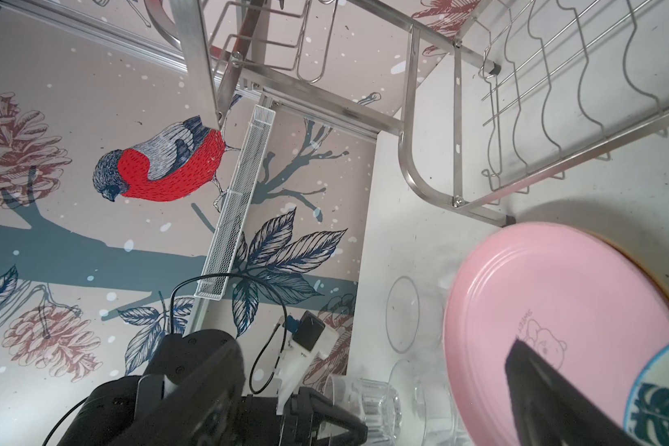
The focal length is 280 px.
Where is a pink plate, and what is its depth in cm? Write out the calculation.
Location: (547, 288)
Endpoints: (444, 350), (667, 302)
Apparent size = sqrt((667 - 444)**2 + (350 - 302)**2) = 228 px
Actual size ~ 19.9 cm
Distance = focal length * actual size / apparent size = 280 * 19.9 / 228 = 24.4 cm
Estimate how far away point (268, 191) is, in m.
0.777
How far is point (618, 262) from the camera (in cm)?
18.8
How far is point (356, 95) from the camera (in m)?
0.810
